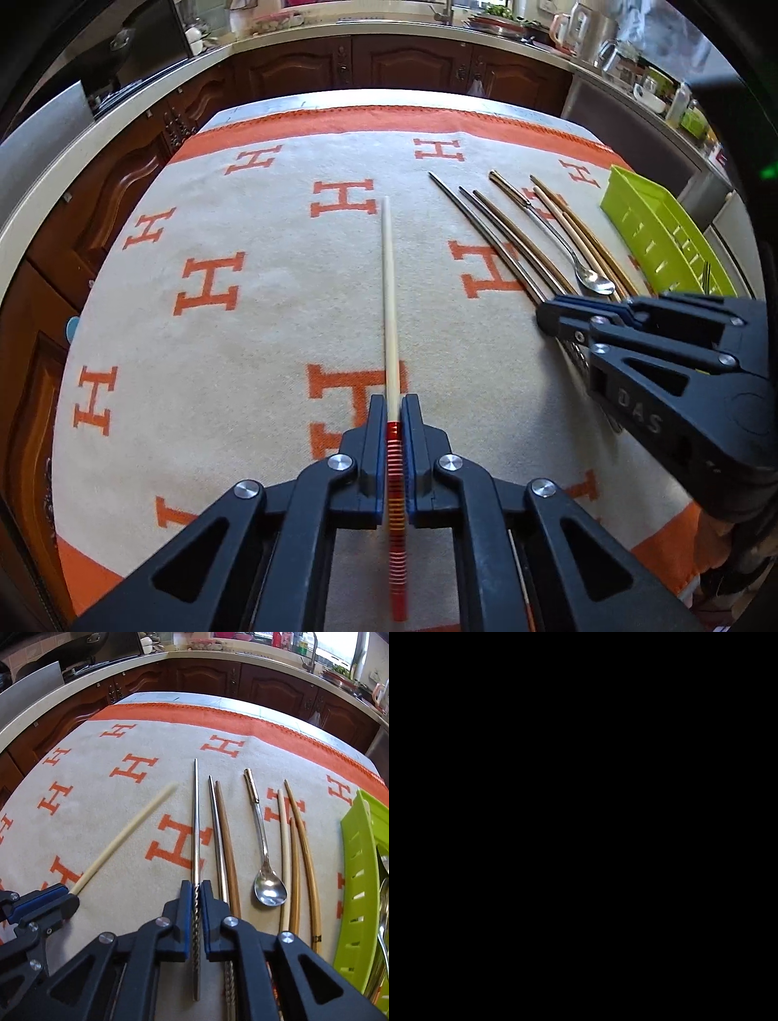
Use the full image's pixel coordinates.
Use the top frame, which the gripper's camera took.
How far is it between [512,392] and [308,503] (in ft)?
0.35

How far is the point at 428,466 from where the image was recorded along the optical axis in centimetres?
7.8

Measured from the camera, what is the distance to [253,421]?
12.1 centimetres

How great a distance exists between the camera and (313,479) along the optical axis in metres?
0.07

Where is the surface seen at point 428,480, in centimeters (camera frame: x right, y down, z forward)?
(1.1, 4.1, 7.4)

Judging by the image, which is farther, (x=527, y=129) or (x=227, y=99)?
(x=227, y=99)

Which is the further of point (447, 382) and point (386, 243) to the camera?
point (386, 243)

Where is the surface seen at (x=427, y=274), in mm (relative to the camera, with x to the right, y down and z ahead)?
(22, -31, 165)

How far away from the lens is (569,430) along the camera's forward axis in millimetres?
124

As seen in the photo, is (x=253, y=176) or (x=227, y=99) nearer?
(x=253, y=176)

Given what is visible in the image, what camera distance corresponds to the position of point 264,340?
0.463 ft

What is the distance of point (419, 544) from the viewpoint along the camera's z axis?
100mm

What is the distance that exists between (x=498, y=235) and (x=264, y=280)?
15.2cm

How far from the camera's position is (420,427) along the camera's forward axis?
96 millimetres

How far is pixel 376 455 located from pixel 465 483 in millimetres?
28

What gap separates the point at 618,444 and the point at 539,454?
2.20 inches

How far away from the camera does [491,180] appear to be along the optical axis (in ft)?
0.72
